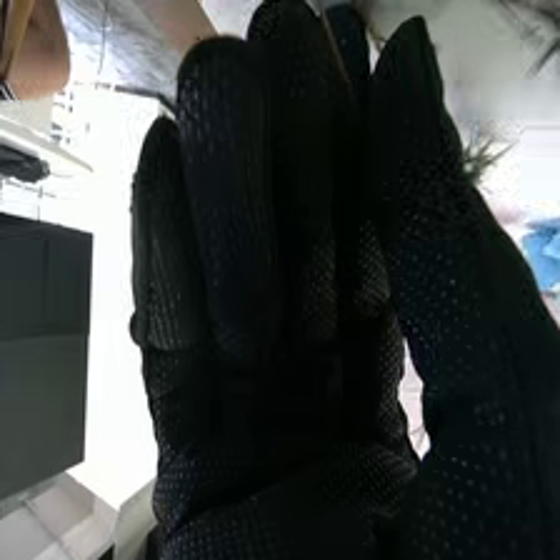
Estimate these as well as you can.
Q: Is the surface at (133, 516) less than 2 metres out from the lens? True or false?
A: False
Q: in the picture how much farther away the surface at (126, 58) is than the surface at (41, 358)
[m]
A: 1.59 metres
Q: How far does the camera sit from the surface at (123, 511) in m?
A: 2.74 metres
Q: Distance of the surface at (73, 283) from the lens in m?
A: 0.71 metres
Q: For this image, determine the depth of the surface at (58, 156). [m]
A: 0.63 metres
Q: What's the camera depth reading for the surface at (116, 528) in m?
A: 2.67 metres
